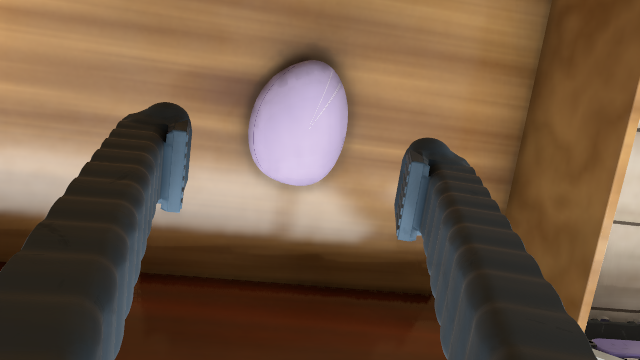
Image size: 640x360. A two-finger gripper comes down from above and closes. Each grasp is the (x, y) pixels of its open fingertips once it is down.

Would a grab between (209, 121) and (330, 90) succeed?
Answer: No

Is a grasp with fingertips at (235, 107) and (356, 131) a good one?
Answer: Yes

